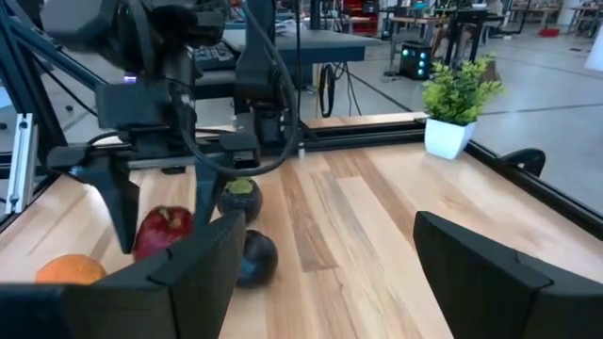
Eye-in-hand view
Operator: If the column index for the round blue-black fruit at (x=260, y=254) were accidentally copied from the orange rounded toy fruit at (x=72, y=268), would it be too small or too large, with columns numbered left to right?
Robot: too small
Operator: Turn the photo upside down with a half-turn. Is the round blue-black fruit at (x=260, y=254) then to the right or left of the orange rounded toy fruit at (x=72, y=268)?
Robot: left
